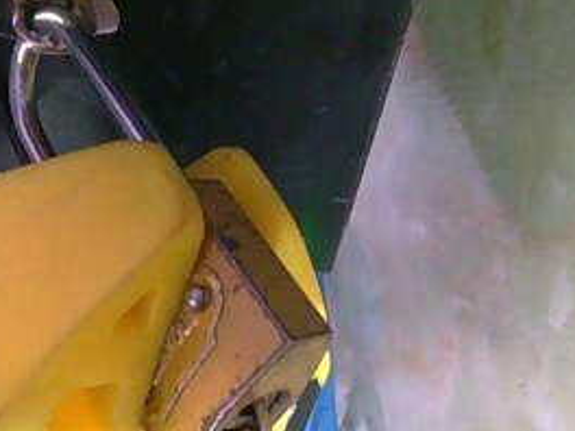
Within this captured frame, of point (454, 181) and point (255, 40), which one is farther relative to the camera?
point (454, 181)

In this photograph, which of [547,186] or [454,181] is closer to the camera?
[547,186]

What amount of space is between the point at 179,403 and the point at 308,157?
8.5 cm

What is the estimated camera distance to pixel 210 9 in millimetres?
135

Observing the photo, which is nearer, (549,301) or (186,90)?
(186,90)

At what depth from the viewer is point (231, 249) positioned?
96 mm

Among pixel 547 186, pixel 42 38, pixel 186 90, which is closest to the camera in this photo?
pixel 42 38

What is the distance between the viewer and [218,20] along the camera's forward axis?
0.138 m

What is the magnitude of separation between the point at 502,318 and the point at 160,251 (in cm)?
13.0

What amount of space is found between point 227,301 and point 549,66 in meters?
0.107

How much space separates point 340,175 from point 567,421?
0.070 meters

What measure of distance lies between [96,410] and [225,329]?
1.9 centimetres

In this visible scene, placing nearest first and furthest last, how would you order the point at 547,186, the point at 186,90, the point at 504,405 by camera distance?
the point at 186,90 < the point at 547,186 < the point at 504,405

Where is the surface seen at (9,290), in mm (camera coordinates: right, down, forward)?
(-30, 8, 92)

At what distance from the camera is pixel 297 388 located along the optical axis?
0.100m

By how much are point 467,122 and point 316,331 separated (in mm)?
134

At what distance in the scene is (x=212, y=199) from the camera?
10.2 cm

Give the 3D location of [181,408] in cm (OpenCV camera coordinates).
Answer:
(-1.2, 2.2, 9.8)

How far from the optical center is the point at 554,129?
0.571 ft

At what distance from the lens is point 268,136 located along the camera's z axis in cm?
16.6

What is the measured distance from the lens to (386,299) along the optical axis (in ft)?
0.955

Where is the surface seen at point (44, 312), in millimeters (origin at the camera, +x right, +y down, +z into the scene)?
(-26, 10, 91)

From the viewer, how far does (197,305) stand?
0.316 feet
